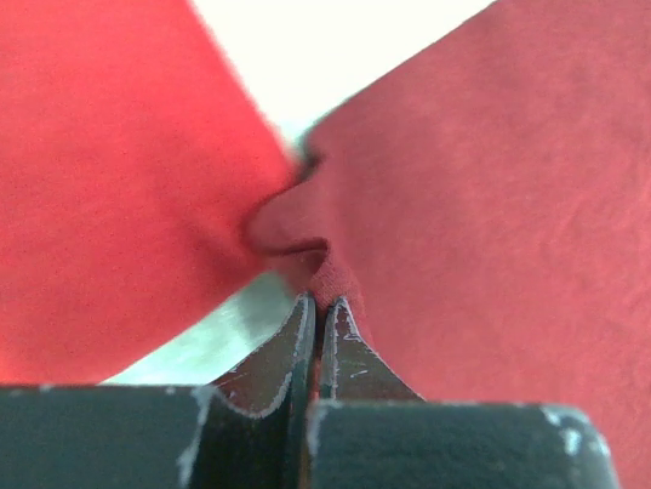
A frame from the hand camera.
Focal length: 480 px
(1) Next: point (612, 337) or point (561, 27), which is closer to the camera?
Solution: Point (561, 27).
(2) point (1, 94) or point (452, 126) nearer to camera
Solution: Point (1, 94).
(3) Camera-wise, point (23, 168) or point (417, 239), which is closer?
Solution: Point (23, 168).
(4) What's the depth of point (232, 334) in this frame (centimetres)?
Solution: ~23.0cm.
(5) Quick check: how far is point (561, 27) from point (612, 337) (centimetres)?
Solution: ~25.8cm.
